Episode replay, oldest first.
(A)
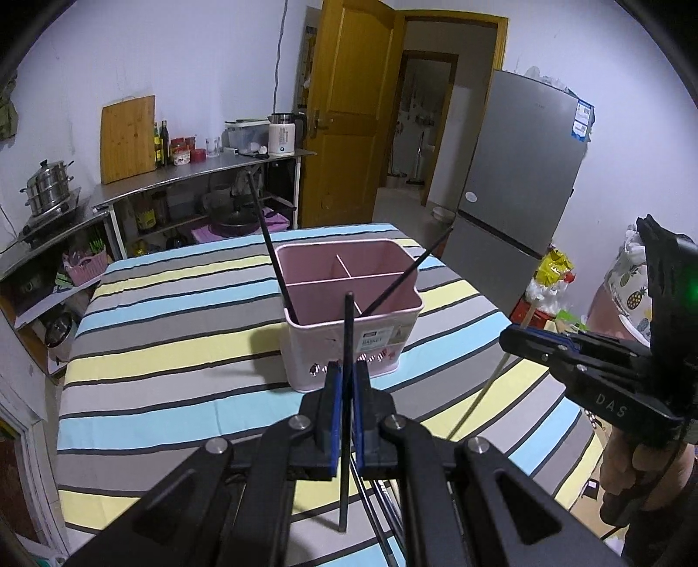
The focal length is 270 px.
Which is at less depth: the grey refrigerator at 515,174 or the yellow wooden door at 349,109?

The grey refrigerator.

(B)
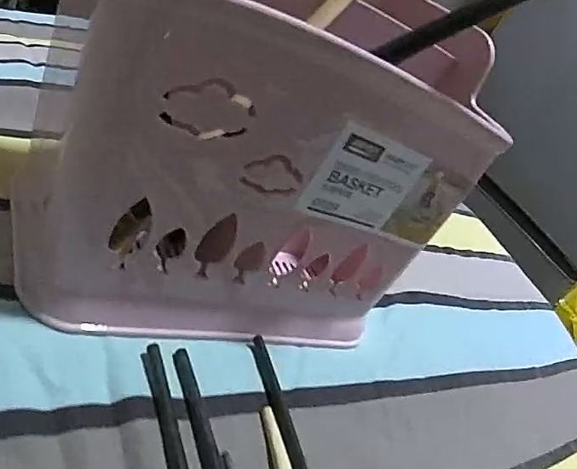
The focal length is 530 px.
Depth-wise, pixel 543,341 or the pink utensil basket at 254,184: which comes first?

The pink utensil basket at 254,184.

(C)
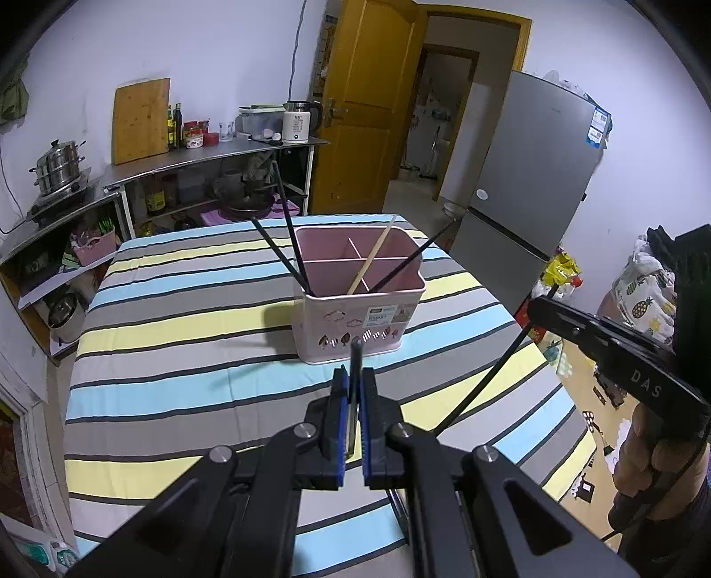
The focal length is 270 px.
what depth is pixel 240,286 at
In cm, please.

40.9 centimetres.

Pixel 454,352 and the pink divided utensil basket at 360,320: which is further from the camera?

Pixel 454,352.

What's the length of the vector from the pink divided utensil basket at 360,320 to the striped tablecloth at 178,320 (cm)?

26.1 centimetres.

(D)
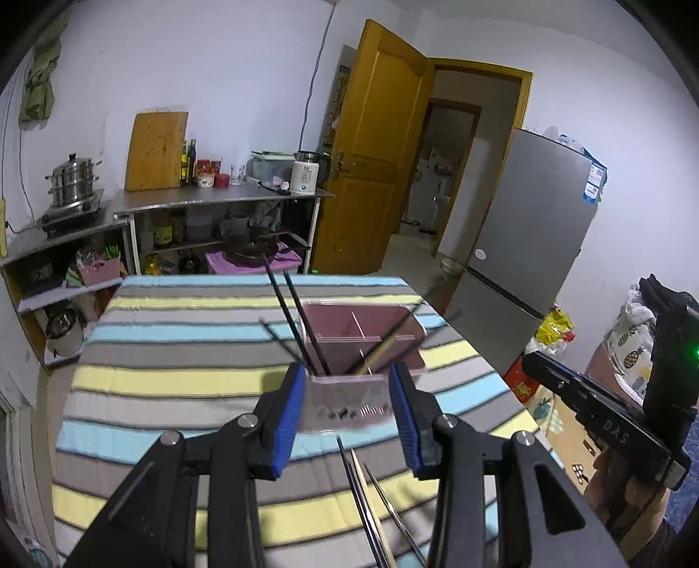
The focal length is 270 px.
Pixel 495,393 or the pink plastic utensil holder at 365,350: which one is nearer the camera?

The pink plastic utensil holder at 365,350.

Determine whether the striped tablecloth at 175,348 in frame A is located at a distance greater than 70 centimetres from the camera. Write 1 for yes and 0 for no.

0

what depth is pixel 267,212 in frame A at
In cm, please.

152.8 centimetres.

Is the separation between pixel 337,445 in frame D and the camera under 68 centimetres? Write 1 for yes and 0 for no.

1

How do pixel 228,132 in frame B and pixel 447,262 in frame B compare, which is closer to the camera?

Pixel 228,132 in frame B.

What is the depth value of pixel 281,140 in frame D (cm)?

149.7 centimetres.

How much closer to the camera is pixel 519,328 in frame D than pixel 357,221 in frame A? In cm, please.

111.5 centimetres.

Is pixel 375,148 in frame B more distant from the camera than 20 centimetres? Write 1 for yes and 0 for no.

0

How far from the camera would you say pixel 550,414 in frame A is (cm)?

28.8 centimetres.

